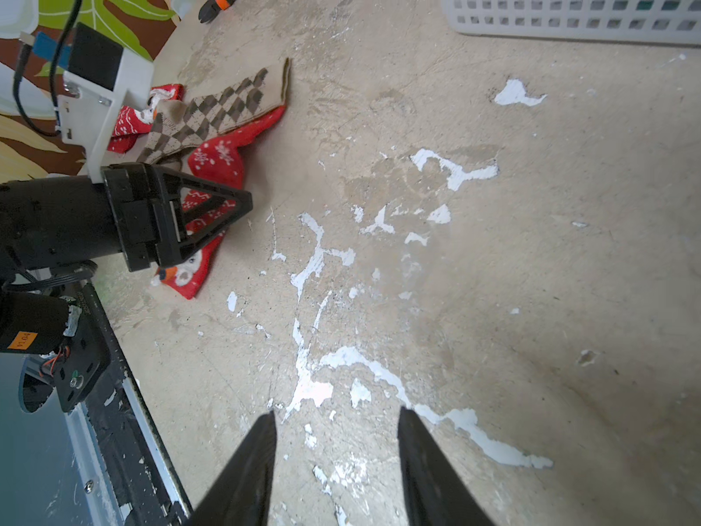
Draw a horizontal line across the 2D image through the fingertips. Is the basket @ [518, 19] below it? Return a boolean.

False.

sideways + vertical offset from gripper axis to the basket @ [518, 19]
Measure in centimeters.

Shift 12.5 centimeters to the right and 13.7 centimeters up.

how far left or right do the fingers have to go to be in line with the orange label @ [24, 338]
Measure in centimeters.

Maybe 32.9 centimeters to the left.

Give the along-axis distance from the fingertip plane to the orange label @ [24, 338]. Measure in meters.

About 0.180 meters along the axis.

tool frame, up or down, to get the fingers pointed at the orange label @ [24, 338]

Move down.

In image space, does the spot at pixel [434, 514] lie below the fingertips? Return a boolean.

True.

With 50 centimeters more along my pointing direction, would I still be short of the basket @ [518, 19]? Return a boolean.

False

